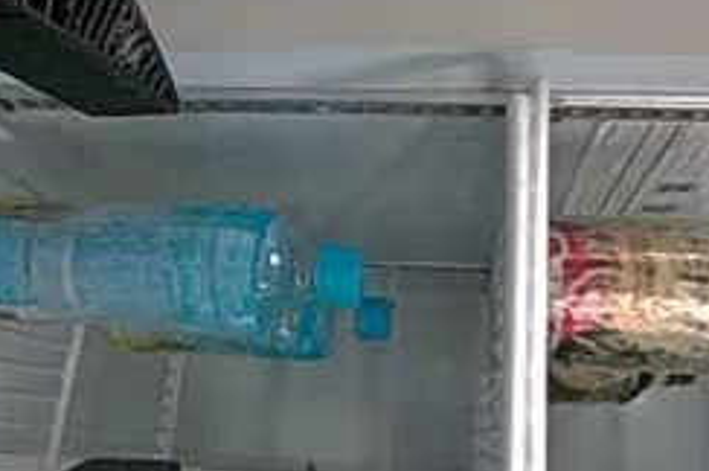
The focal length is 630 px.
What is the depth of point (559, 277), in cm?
25.5
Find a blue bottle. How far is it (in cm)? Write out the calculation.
Pixel: (207, 274)
Edge pixels: (141, 331), (153, 206)
Span in the image = √((153 − 141)² + (331 − 206)²) = 126 px
Physical span ≈ 5.9 cm
Depth = focal length × physical span ÷ span in the image = 630 × 5.9 ÷ 126 = 29.5 cm
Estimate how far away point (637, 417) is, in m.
0.56
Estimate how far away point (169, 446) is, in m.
0.56
